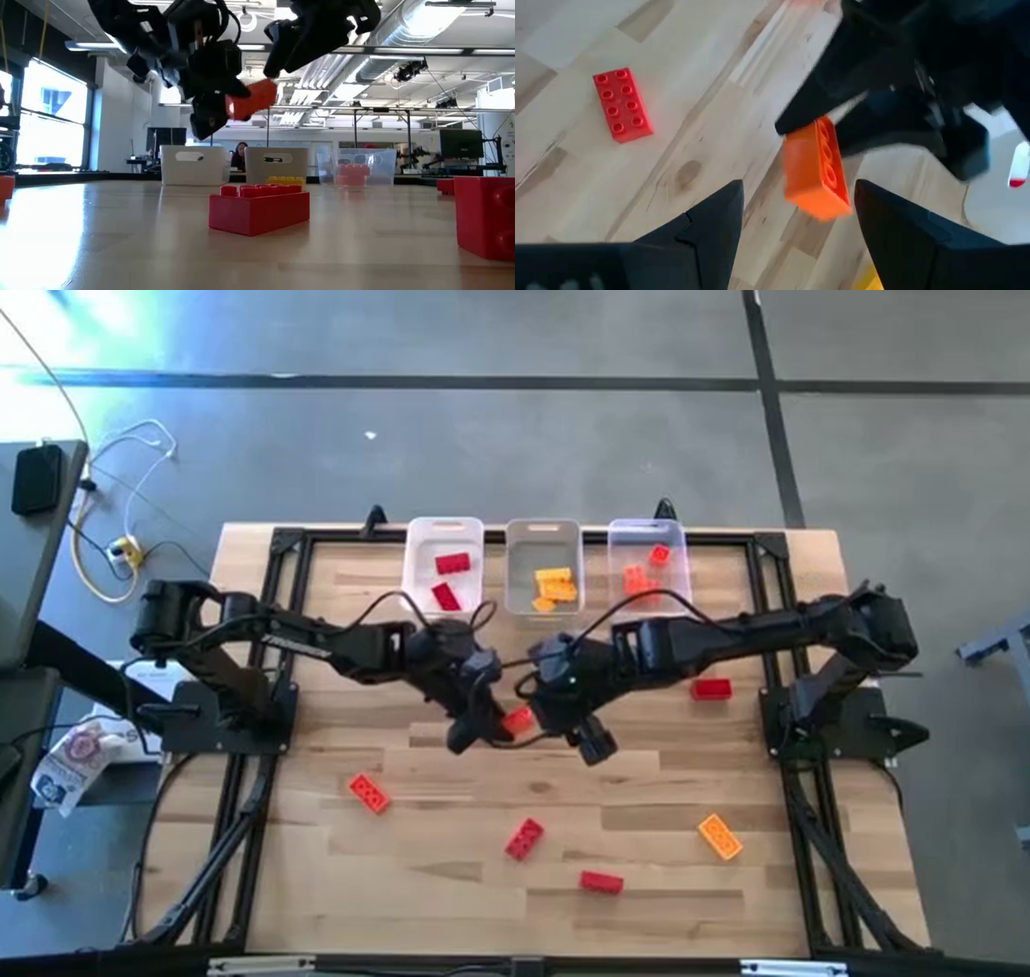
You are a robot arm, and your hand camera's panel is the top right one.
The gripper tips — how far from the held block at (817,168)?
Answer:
34 millimeters
